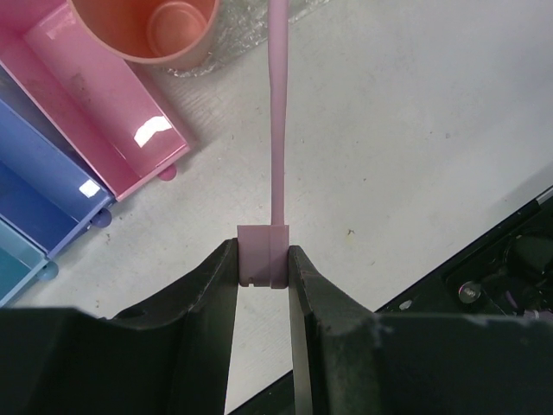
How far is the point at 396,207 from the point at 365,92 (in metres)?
0.132

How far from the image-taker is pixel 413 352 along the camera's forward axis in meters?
0.031

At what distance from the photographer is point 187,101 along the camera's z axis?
1.085ft

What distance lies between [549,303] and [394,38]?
15.29 inches

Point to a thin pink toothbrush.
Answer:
(276, 112)

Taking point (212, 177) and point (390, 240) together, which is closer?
point (212, 177)

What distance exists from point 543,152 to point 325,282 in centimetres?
42.1

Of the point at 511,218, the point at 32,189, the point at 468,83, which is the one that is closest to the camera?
the point at 32,189

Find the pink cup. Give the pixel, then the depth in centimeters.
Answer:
(147,30), 30.3 centimeters

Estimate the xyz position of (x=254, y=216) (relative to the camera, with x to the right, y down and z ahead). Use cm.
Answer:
(-2.2, 0.6, 36.8)

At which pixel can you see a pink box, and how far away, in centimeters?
(103, 104), 31.9 centimeters

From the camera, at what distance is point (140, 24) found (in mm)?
287

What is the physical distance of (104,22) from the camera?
0.698ft

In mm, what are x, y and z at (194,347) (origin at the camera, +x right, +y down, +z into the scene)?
(-17, 28, 70)

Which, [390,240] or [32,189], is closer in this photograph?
[32,189]

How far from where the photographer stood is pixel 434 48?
1.124ft

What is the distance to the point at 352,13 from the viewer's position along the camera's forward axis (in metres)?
0.326

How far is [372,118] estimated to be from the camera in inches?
13.94

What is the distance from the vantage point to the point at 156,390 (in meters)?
0.057

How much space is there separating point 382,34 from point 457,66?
8.8 cm
